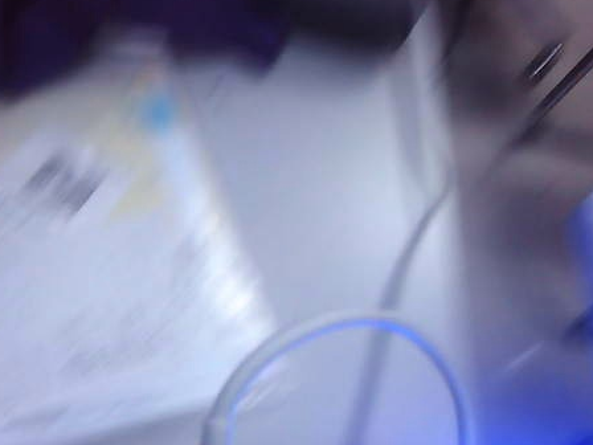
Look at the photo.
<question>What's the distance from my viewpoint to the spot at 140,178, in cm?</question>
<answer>It's about 30.0 cm away.</answer>
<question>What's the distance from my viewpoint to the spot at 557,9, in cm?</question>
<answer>It's about 176.0 cm away.</answer>
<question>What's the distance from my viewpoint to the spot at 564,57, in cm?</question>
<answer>It's about 165.1 cm away.</answer>
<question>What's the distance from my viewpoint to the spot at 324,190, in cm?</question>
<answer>It's about 34.4 cm away.</answer>
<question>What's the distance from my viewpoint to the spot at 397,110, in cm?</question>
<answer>It's about 39.1 cm away.</answer>
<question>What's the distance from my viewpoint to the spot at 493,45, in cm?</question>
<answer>It's about 159.3 cm away.</answer>
